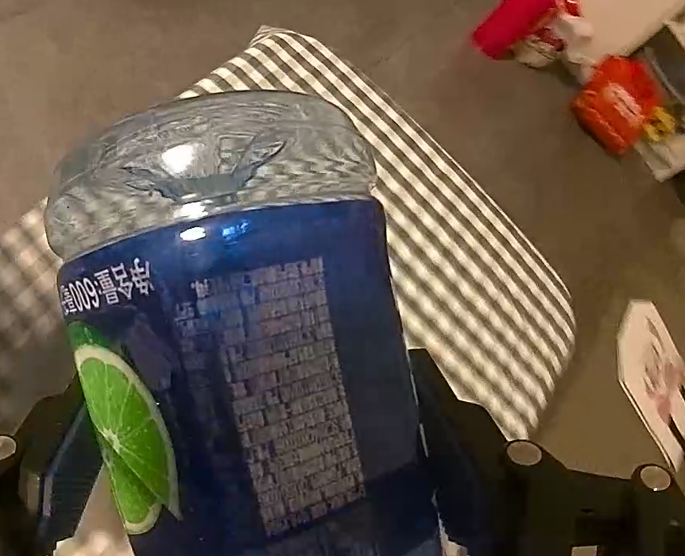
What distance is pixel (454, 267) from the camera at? 393 mm
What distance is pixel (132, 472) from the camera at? 77 mm
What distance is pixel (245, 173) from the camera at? 77 mm
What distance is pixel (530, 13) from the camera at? 1137 mm
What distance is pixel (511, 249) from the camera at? 426 mm
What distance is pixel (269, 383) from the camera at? 75 mm
